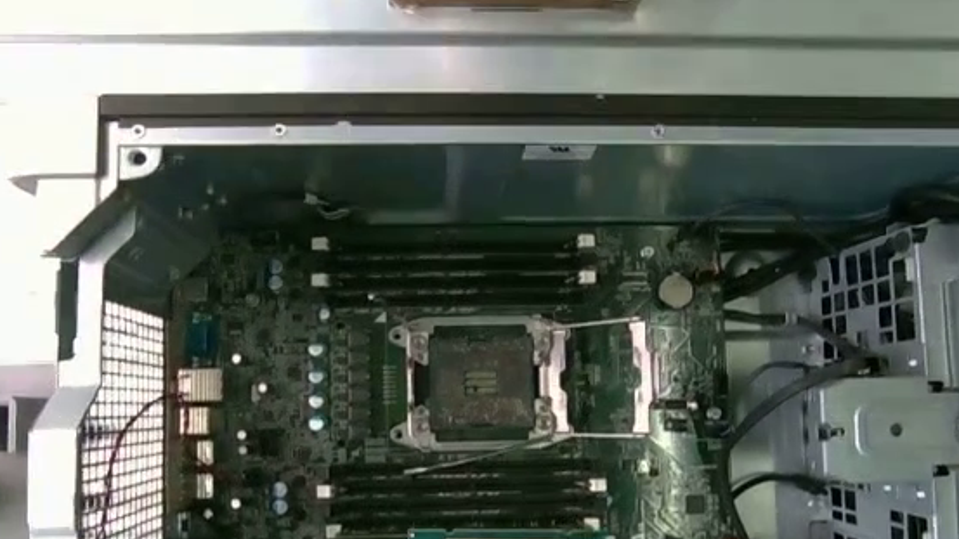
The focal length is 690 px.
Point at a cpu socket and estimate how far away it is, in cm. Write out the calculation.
Location: (482, 373)
Edge pixels: (407, 384), (561, 382)
Size in the image = sqrt((561 - 407)^2 + (384 - 382)^2) = 154 px
Real size: about 8.6 cm
Depth = focal length * real size / size in the image = 690 * 8.6 / 154 = 38.5 cm
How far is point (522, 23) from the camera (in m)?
0.429
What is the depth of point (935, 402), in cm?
31.9
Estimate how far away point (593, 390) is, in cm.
39.4
